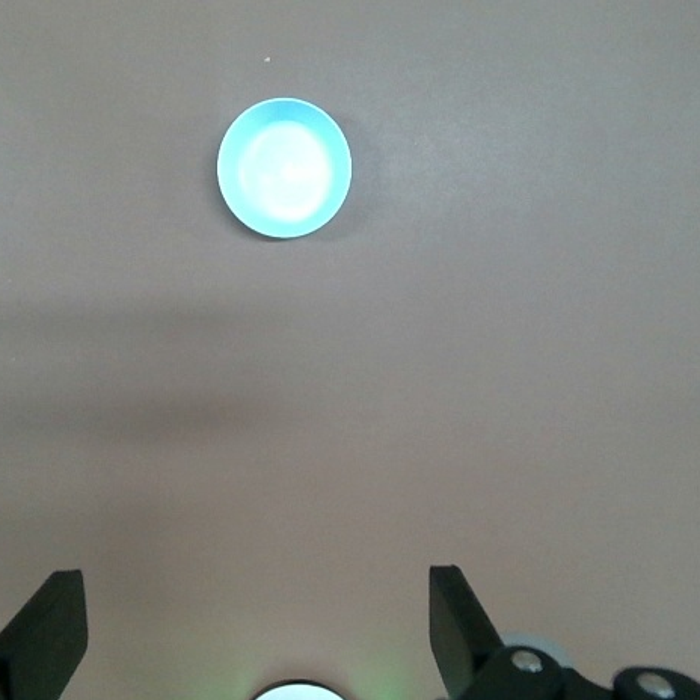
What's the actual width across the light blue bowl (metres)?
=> 0.123 m
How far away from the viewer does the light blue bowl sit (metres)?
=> 0.556 m
